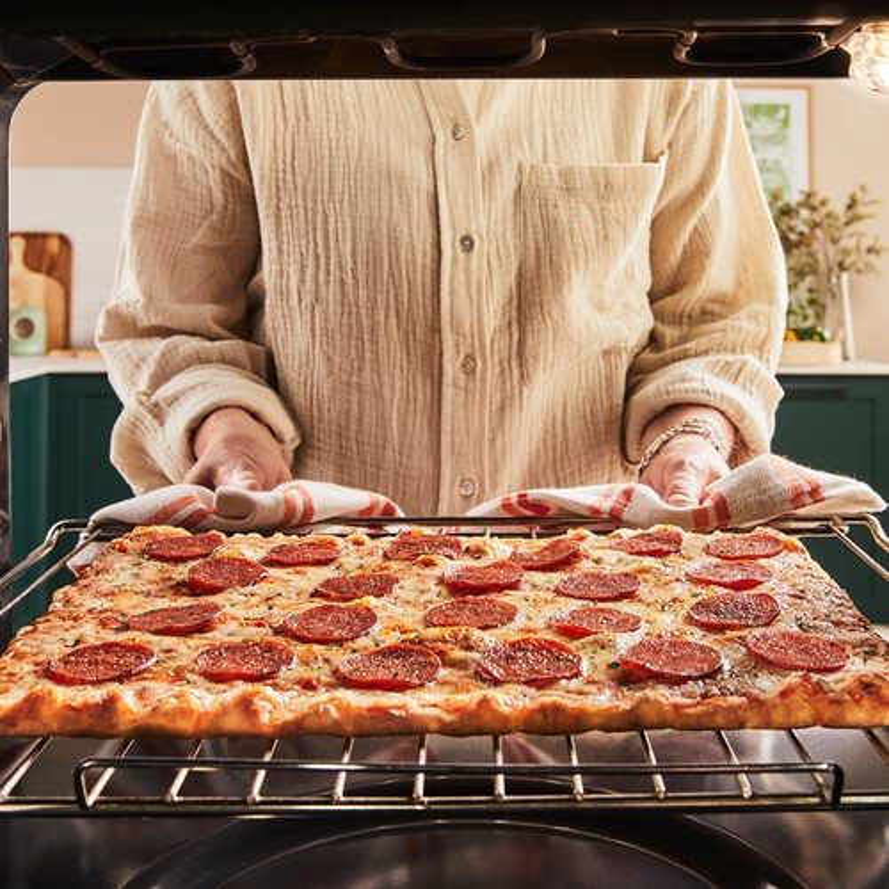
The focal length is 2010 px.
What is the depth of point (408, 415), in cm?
158.1
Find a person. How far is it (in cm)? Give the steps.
Pixel: (445, 288)
Opposite edges: (114, 294), (781, 283)
Size in the image = √((781 - 114)² + (294 - 283)²) = 667 px
True size ≈ 52.0 cm
Distance from the camera = focal length · true size / size in the image = 2010 · 52.0 / 667 = 156.7 cm
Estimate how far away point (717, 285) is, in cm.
162.1
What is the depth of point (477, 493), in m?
1.584
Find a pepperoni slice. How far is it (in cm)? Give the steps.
Pixel: (102, 664)
Opposite edges: (47, 671), (155, 655)
Size in the image = √((155 - 47)² + (671 - 655)²) = 109 px
True size ≈ 6.0 cm
Distance from the camera = focal length · true size / size in the image = 2010 · 6.0 / 109 = 110.6 cm
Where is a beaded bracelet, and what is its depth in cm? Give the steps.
Pixel: (687, 427)
Opposite edges: (639, 461), (719, 431)
Size in the image = √((719 - 639)² + (461 - 431)²) = 85 px
True size ≈ 6.2 cm
Distance from the camera = focal length · true size / size in the image = 2010 · 6.2 / 85 = 146.6 cm
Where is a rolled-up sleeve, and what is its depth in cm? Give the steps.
Pixel: (185, 287)
Opposite edges: (178, 479), (196, 84)
Size in the image = √((196 - 178)² + (479 - 84)²) = 395 px
True size ≈ 31.4 cm
Distance from the camera = focal length · true size / size in the image = 2010 · 31.4 / 395 = 159.8 cm
